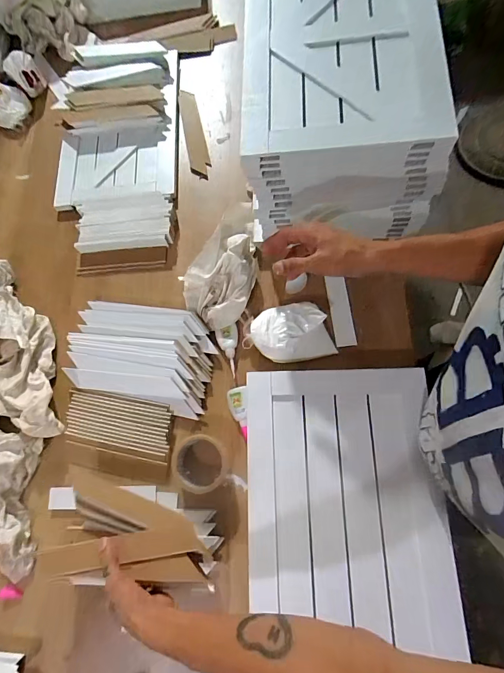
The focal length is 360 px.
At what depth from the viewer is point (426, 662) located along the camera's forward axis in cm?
28.2

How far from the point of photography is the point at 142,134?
0.827 meters

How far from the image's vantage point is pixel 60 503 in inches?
23.51

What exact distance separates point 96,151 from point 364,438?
32.96 inches

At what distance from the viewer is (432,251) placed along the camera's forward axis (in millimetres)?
468

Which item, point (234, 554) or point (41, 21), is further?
point (41, 21)

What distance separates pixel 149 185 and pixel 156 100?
21.9 centimetres

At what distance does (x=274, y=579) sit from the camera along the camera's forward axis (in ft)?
1.665

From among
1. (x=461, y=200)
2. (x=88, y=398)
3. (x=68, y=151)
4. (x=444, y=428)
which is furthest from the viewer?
(x=461, y=200)

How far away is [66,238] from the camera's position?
0.765 meters

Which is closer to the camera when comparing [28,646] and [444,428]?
[444,428]

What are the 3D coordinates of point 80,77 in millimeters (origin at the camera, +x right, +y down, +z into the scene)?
(-434, -642, 882)

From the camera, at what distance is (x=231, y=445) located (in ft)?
2.043

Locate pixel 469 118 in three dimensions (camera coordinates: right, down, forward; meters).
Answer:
(1.106, -1.118, 2.001)

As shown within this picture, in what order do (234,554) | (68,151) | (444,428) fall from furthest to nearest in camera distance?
(68,151)
(234,554)
(444,428)

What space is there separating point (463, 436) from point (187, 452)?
406mm

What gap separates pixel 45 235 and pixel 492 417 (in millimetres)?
864

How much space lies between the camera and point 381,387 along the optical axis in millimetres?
571

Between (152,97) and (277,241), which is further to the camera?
(152,97)

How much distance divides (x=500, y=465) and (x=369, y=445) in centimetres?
25.3

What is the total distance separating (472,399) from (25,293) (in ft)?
2.641

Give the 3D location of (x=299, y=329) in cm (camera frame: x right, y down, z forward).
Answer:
(7.8, -0.9, 62.3)

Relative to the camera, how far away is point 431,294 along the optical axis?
2.122 feet
